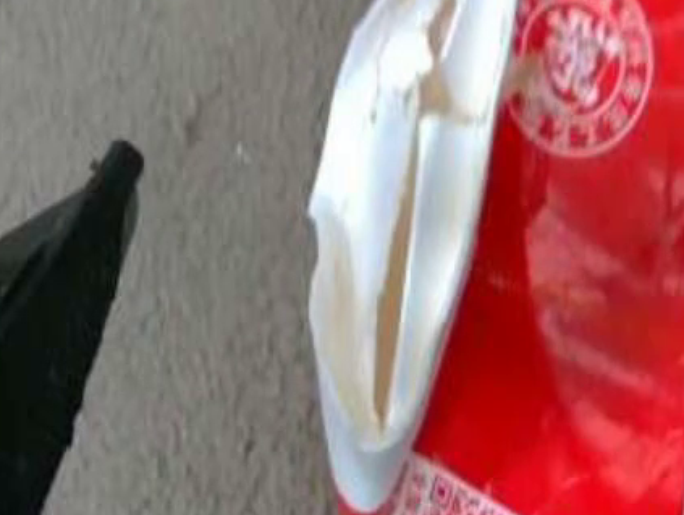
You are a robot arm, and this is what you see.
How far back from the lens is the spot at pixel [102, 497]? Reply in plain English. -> Looking through the camera, the spot at pixel [102, 497] is about 198mm away.
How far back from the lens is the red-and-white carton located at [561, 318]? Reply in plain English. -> Looking through the camera, the red-and-white carton located at [561, 318] is about 154mm away.
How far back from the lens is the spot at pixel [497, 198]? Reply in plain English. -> Looking through the camera, the spot at pixel [497, 198] is about 156mm away.
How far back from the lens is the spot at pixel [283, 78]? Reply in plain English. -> Looking through the camera, the spot at pixel [283, 78] is about 202mm away.
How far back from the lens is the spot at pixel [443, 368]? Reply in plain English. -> Looking through the camera, the spot at pixel [443, 368] is about 160mm away.
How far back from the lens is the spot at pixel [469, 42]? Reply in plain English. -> Looking through the camera, the spot at pixel [469, 42] is about 134mm away.
